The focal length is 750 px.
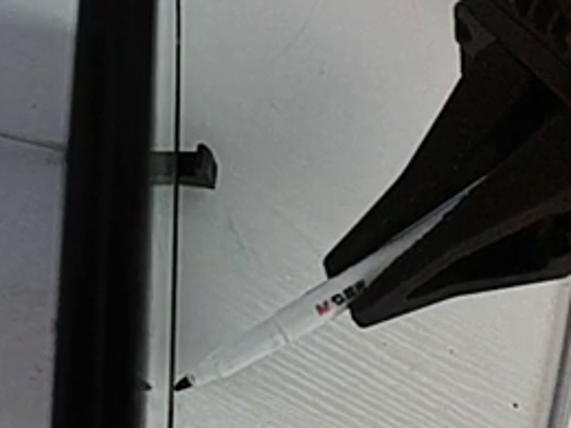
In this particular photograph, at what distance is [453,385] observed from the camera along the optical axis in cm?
40.7

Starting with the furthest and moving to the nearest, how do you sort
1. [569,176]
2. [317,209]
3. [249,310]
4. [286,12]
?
1. [286,12]
2. [317,209]
3. [249,310]
4. [569,176]

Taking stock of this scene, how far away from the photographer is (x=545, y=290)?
1.530 ft

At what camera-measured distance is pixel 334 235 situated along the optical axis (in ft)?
1.33

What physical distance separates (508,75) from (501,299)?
0.27m

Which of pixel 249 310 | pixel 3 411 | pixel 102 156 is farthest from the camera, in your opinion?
pixel 249 310

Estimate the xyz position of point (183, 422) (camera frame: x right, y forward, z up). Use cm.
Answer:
(-4.4, 33.1, -9.5)

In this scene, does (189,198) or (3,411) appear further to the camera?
(189,198)

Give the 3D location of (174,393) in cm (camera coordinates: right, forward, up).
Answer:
(-4.8, 32.7, -8.1)

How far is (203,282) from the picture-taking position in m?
0.36

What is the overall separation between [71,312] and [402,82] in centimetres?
43.9

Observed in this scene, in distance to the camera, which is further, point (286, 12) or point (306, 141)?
point (286, 12)

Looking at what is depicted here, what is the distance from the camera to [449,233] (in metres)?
0.20

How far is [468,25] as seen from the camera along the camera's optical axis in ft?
0.71

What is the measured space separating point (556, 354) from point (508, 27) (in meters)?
0.30

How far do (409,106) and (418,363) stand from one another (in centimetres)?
16.1

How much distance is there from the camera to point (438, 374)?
1.329 feet

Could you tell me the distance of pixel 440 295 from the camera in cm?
21.4

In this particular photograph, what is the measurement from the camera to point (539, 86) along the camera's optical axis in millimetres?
199

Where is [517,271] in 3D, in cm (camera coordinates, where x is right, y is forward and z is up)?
(7.1, 22.1, -1.8)

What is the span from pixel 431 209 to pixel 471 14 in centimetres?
5.9

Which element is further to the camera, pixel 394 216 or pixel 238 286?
pixel 238 286

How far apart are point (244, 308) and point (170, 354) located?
0.05 metres
